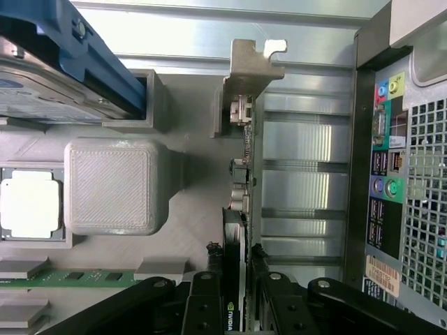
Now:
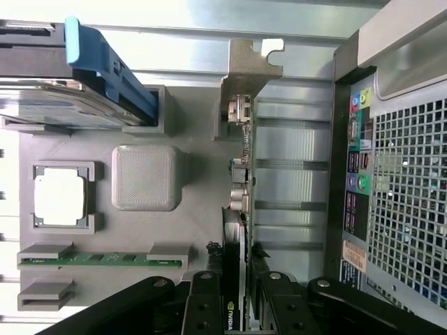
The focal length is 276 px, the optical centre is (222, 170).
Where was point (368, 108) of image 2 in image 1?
[400, 98]
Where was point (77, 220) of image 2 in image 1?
[52, 232]
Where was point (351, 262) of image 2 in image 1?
[376, 282]
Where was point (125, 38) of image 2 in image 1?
[110, 17]
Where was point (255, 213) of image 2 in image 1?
[262, 221]
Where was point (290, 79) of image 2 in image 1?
[302, 66]
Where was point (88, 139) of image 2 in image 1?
[66, 136]
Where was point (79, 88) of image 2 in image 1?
[14, 53]
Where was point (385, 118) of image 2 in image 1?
[427, 109]
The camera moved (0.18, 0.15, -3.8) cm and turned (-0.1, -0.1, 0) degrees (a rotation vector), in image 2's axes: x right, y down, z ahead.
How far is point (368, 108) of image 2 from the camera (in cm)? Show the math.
Same point in image 1: (400, 98)
Lens distortion: small
Corrected for the turn = (400, 98) rotated by (0.1, 0.1, 0) degrees = (401, 97)
Disparity in x = 401 - 368 = 33 px
Pixels from centre = 401 - 222 = 179 px
Depth = (focal length * move right - pixels from centre * move ahead) / disparity = (276 * 0.18 - 179 * (-3.8)) / 33 = (49.68 - (-680.2)) / 33 = 729.88 / 33 = 22.1 cm
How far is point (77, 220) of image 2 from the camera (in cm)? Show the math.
Same point in image 1: (52, 232)
Lens distortion: small
Corrected for the turn = (52, 232) rotated by (0.1, 0.1, 0) degrees = (53, 231)
Disparity in x = 53 - 77 = -24 px
Pixels from centre = 53 - 222 = -169 px
Depth = (focal length * move right - pixels from centre * move ahead) / disparity = (276 * 0.18 - (-169) * (-3.8)) / (-24) = (49.68 - 642.2) / (-24) = -592.52 / (-24) = 24.7 cm
